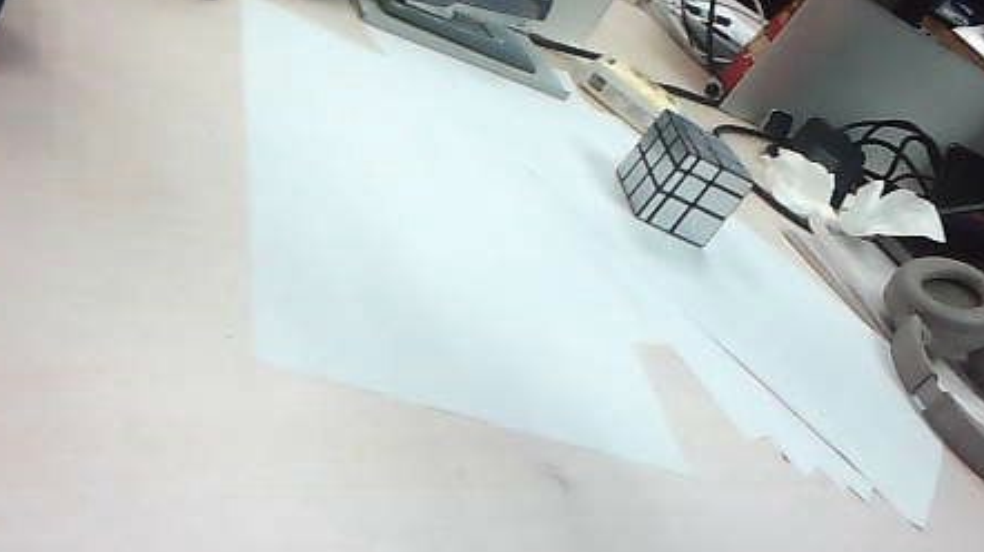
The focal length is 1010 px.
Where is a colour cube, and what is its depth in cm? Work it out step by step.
Location: (686, 179)
Endpoints: (637, 146), (726, 216)
Apparent span = √((726 − 637)² + (216 − 146)²) = 113 px
Physical span ≈ 7.6 cm
Distance = focal length × physical span ÷ apparent span = 1010 × 7.6 ÷ 113 = 67.9 cm
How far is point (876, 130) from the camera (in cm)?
114.0
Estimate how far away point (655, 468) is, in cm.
44.5
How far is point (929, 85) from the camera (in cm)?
113.8
